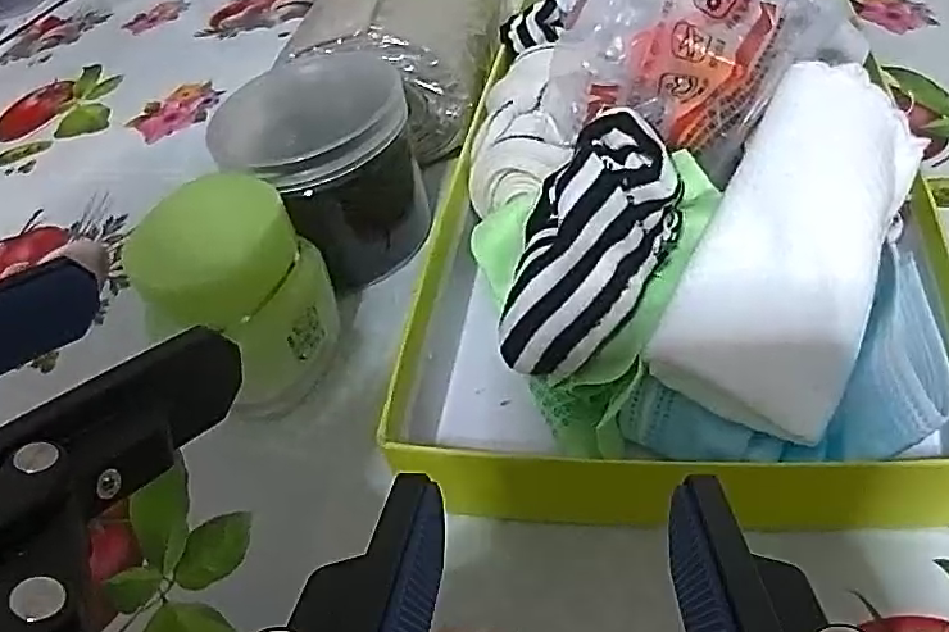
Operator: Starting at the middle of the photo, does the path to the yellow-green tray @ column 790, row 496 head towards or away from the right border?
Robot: towards
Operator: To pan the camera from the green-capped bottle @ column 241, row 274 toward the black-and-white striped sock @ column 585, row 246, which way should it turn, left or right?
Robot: right
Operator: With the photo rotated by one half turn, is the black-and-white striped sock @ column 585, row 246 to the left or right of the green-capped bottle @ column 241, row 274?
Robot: left
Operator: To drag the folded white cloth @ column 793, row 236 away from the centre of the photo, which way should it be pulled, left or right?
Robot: right
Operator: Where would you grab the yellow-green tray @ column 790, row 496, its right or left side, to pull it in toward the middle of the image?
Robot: left
